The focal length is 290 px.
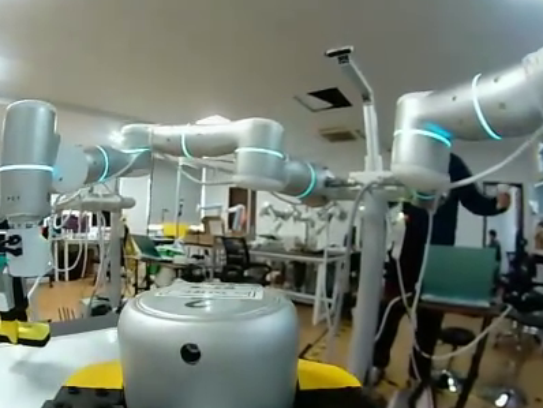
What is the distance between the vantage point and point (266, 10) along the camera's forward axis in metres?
1.813

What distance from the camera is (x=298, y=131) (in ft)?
15.041

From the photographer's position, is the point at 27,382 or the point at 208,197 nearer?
the point at 27,382

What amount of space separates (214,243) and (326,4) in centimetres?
343.5

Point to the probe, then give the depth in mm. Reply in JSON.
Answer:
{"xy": [208, 407], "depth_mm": 55}

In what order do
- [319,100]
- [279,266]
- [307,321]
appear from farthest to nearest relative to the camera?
[279,266] > [319,100] > [307,321]

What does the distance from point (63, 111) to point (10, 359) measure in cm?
389.6

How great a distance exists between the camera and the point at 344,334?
8.666ft

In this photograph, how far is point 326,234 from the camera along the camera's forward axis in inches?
136.89

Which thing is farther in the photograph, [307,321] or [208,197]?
[208,197]

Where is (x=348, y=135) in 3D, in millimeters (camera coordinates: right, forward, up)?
(1279, 4533, 1119)

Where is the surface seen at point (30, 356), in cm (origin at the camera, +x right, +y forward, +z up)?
(-45.0, 34.8, -28.6)

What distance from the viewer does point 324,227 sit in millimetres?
3517

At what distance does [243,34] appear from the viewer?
2.144 m

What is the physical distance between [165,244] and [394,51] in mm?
4319

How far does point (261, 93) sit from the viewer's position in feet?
10.814

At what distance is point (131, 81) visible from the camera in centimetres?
278.6

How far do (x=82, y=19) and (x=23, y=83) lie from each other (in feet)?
4.925
